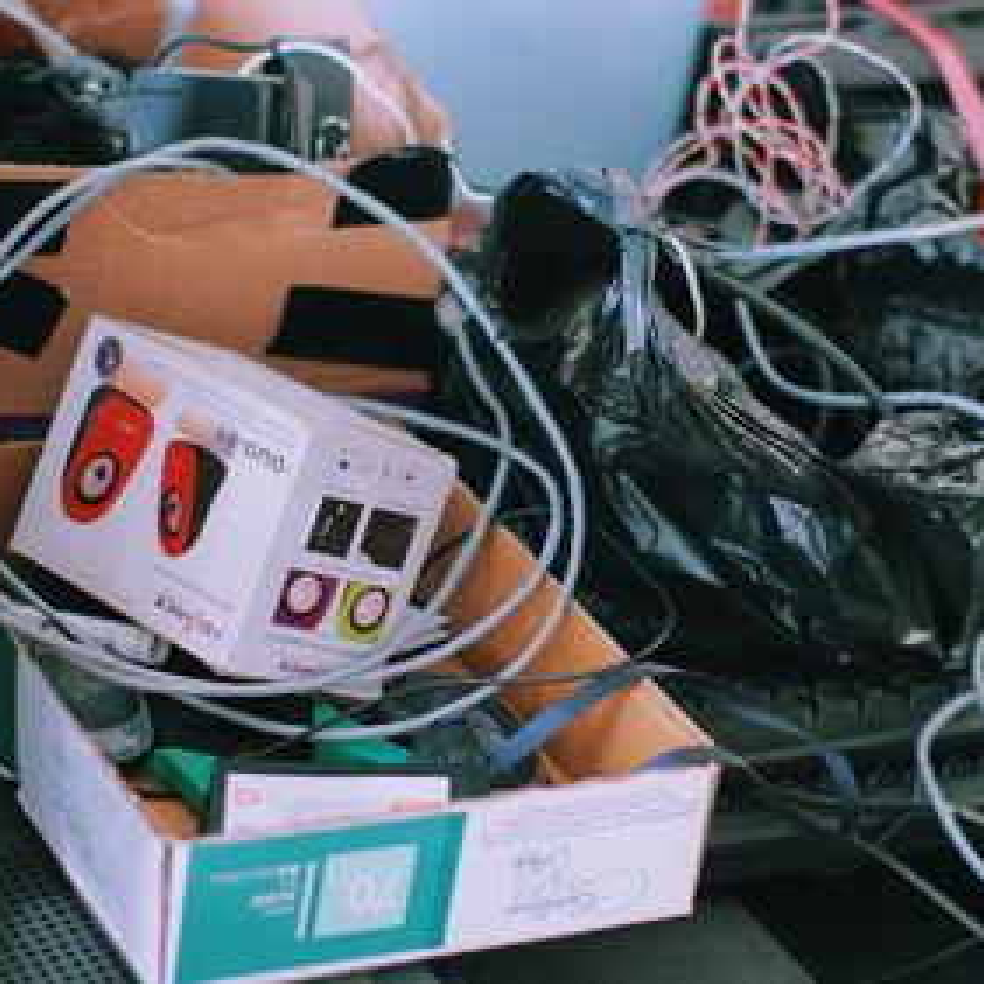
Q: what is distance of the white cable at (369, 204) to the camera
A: 117 centimetres
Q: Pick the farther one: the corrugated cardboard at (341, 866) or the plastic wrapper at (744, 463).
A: the plastic wrapper
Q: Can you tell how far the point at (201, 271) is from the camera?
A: 127 centimetres
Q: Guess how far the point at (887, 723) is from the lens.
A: 127 centimetres
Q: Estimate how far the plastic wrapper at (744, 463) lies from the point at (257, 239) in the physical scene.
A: 26 centimetres
